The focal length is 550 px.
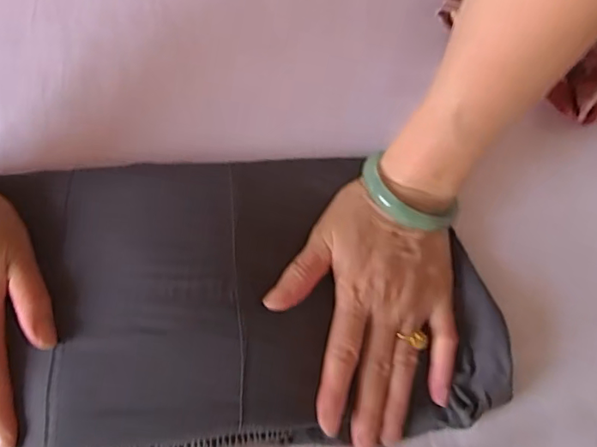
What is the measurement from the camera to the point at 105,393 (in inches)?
12.07

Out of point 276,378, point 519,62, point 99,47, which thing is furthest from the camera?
point 99,47

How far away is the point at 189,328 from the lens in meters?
0.324

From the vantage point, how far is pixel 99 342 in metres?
0.318

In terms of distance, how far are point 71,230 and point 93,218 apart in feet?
0.053

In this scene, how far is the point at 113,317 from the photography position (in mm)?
324

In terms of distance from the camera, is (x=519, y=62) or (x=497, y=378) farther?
(x=497, y=378)

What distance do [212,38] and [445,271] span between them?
0.784 ft

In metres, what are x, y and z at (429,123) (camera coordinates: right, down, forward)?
(0.074, -0.058, 0.333)

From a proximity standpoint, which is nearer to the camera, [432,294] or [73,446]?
[73,446]

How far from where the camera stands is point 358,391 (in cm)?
34.9

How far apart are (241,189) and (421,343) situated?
0.491ft

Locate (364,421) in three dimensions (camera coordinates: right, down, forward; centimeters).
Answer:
(3.9, 12.2, 34.7)

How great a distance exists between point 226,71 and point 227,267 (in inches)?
6.30

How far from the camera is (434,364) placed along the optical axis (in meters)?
0.363

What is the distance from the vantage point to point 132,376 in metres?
0.311

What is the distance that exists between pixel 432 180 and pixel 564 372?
15.5 cm

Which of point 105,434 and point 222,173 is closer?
point 105,434

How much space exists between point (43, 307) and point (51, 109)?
0.495 ft

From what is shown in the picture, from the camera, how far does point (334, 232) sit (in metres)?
0.360

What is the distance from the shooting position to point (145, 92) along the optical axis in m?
0.394

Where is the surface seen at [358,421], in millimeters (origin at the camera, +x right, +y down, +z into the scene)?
(36, 122, 347)

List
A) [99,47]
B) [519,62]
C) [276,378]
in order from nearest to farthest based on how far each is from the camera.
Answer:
[519,62], [276,378], [99,47]
